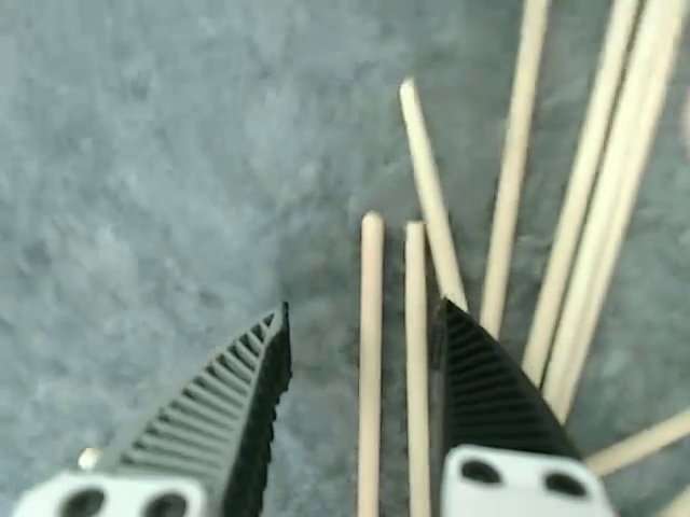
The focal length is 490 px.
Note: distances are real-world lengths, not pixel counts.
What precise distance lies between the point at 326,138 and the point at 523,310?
0.078 metres

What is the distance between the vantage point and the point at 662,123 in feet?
0.436

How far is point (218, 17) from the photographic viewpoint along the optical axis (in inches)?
5.14

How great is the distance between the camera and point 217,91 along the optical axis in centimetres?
13.3

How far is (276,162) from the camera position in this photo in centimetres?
13.7

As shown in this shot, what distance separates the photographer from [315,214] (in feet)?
0.458

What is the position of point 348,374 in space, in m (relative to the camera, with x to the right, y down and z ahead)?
(0.004, 0.035, 0.148)

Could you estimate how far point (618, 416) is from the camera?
5.89 inches

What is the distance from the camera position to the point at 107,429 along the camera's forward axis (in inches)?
5.88

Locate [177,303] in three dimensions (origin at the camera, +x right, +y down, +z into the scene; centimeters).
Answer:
(-4.7, 1.4, 14.3)

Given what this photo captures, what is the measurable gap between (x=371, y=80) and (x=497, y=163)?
4.2cm

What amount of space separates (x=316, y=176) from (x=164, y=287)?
0.055m

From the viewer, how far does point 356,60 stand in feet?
0.436

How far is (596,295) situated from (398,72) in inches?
3.26

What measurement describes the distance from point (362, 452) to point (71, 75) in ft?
0.439

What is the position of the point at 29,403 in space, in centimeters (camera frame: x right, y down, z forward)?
(-9.2, 4.4, 14.7)

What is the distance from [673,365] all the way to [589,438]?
0.109 ft

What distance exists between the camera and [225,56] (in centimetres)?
13.2
